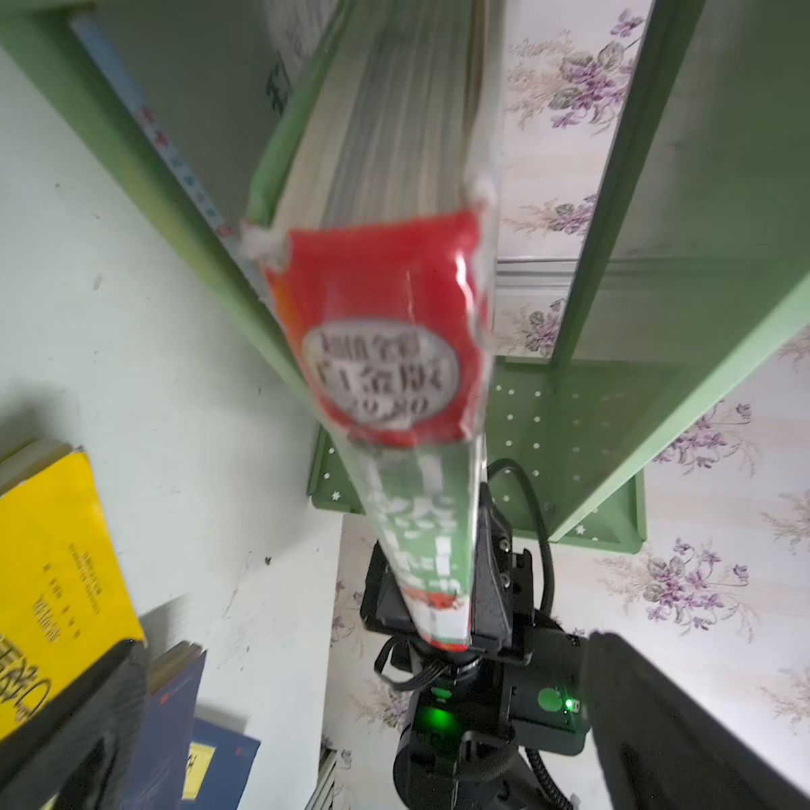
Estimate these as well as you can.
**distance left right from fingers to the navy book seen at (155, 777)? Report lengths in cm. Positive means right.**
-13.0

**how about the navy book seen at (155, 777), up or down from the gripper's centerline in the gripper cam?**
down

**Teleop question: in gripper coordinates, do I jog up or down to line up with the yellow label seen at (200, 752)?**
down

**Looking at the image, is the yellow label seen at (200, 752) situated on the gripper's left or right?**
left

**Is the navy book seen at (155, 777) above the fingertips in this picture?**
no

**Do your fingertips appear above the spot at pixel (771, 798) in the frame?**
yes

